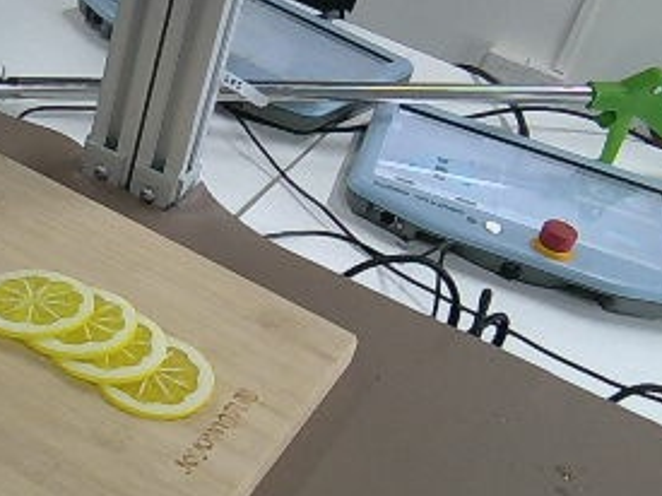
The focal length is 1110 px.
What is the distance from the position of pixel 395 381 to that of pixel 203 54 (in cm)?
20.5

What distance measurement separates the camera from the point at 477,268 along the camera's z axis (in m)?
0.931

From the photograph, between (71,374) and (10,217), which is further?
(10,217)

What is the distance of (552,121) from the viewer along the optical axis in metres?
1.209

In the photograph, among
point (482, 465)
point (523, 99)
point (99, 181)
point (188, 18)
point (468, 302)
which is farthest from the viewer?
point (523, 99)

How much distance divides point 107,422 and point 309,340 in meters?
0.133

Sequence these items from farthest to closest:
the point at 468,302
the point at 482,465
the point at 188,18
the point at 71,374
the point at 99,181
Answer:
the point at 468,302 → the point at 99,181 → the point at 188,18 → the point at 482,465 → the point at 71,374

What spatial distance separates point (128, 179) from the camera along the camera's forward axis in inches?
25.78

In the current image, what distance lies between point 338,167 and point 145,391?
54.8 centimetres

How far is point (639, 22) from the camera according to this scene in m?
2.457

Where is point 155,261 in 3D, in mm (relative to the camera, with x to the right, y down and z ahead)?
(-94, 7, 589)

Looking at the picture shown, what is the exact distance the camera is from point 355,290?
65.8 centimetres

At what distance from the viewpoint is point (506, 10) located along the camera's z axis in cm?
252.9

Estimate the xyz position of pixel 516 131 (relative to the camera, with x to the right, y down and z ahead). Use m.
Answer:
(0.182, -0.115, 1.160)

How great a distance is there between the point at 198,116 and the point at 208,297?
0.376 ft

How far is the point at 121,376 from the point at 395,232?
47.9 cm

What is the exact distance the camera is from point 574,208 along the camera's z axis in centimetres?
101.9

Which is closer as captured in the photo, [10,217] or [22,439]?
[22,439]

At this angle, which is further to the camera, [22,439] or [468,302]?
[468,302]

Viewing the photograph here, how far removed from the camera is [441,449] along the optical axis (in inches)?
22.11

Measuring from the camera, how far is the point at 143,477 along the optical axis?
17.90 inches

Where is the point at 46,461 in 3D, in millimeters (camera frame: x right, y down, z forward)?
(-117, 88, 445)

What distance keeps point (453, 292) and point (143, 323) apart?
0.273 metres
